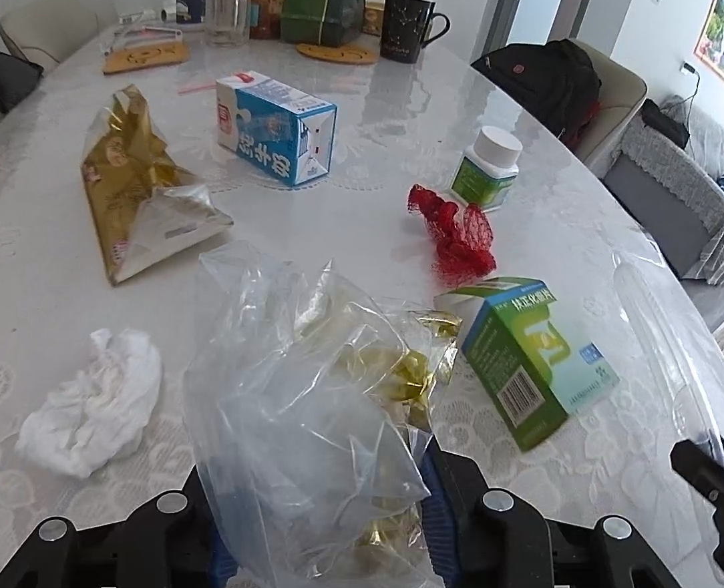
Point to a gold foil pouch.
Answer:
(137,197)

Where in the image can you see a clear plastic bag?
(310,424)

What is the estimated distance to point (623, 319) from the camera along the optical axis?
0.29 m

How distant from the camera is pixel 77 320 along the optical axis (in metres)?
0.20

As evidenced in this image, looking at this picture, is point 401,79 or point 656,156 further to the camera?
point 656,156

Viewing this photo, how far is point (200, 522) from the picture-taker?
67mm

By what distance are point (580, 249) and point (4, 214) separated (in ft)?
1.67

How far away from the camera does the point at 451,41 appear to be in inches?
44.21

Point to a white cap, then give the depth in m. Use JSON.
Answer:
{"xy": [498, 145], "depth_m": 0.293}

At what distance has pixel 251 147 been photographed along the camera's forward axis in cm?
31.7

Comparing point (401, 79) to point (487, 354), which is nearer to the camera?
point (487, 354)

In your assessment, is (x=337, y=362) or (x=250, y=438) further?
(x=337, y=362)

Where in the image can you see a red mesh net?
(454,227)

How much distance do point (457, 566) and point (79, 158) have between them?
417mm

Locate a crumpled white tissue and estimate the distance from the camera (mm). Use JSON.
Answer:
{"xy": [93, 401], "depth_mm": 145}

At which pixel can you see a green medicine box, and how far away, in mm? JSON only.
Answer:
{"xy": [531, 358], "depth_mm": 179}

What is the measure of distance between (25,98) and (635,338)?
801 mm

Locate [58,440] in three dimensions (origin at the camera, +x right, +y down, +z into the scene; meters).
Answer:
(-0.126, 0.059, 0.128)

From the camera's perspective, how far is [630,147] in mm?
1991

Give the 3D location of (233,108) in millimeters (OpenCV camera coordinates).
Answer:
(-104, -157, 306)

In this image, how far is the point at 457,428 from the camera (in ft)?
0.66

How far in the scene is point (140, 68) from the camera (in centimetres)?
48.5

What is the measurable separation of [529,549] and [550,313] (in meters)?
0.16
